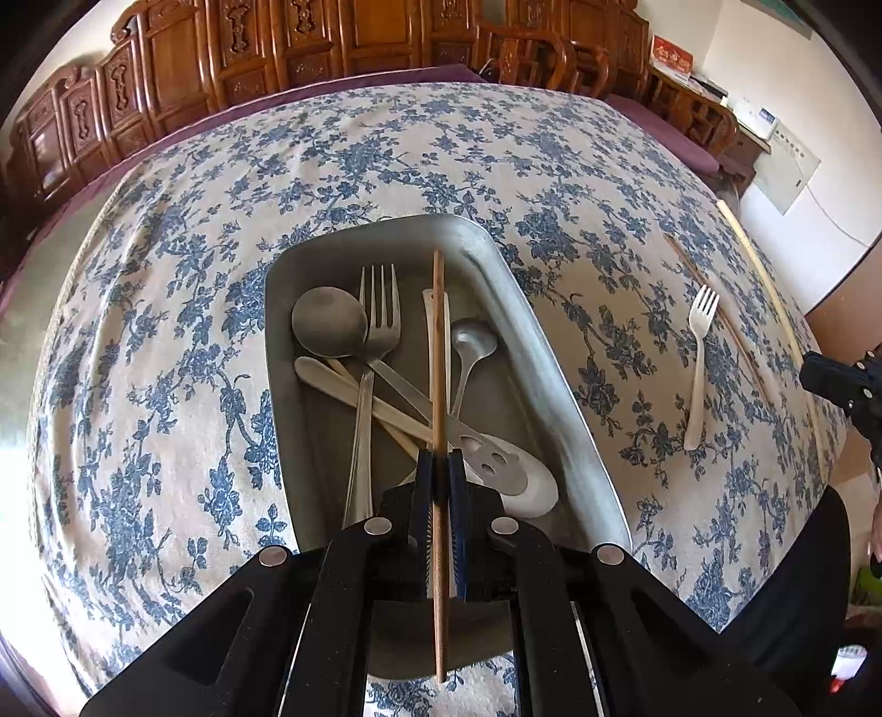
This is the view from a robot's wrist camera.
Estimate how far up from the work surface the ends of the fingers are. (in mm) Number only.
43
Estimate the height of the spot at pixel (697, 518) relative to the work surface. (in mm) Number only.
0
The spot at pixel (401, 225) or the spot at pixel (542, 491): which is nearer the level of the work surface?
spot at pixel (542, 491)
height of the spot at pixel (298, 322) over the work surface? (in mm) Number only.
18
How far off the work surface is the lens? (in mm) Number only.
176
